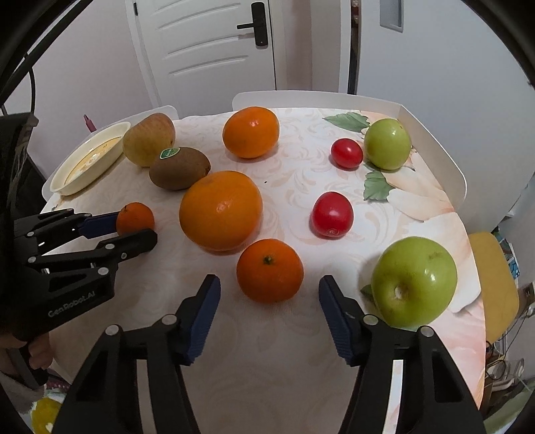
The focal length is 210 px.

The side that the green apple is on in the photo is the right.
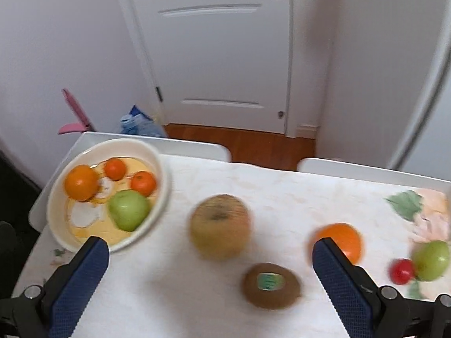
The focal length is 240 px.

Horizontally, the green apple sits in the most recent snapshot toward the left.
